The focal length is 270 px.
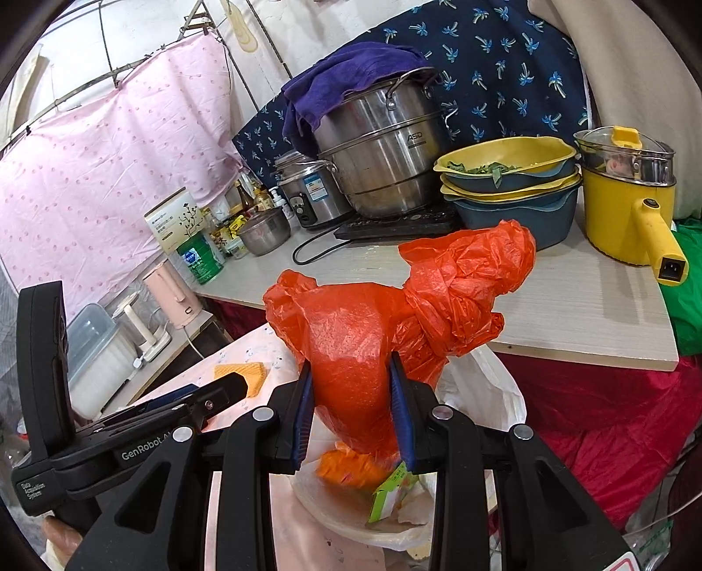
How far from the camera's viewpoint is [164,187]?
0.934 m

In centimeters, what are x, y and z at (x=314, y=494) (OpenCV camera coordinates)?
(-3.9, 20.3, 22.0)

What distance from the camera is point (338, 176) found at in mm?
518

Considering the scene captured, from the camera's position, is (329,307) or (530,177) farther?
(530,177)

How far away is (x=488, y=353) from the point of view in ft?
0.751

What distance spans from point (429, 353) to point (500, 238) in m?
0.072

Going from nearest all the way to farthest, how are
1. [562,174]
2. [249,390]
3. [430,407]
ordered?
[430,407] → [562,174] → [249,390]

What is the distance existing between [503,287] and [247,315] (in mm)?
939

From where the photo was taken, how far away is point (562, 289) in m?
0.261

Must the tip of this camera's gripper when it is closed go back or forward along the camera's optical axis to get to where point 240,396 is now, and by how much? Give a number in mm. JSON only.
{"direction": "forward", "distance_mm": 26}

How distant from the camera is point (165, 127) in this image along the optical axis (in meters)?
0.837

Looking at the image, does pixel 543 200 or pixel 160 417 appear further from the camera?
pixel 543 200

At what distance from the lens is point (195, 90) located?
843 millimetres

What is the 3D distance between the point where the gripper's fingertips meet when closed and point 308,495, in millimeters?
188

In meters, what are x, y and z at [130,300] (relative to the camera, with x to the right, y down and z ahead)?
(-0.790, 0.018, 0.726)

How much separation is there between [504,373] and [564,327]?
9.6 cm

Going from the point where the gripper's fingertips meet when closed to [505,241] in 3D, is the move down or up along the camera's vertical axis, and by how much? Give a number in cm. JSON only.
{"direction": "up", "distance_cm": 6.5}

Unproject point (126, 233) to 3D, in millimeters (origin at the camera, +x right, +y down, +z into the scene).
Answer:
(-942, -258, 815)

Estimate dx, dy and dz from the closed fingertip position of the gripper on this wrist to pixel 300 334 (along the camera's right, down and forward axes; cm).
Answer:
(-2.7, -1.8, 0.1)

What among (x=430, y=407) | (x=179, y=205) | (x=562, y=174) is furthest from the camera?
(x=179, y=205)

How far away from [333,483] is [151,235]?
117.6 centimetres

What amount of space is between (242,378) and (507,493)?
16.0cm

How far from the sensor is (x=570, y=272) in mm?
274

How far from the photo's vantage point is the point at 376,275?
463 millimetres

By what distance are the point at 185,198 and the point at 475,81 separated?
41.68 inches

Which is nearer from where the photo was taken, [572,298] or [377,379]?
[377,379]

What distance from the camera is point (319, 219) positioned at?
775mm
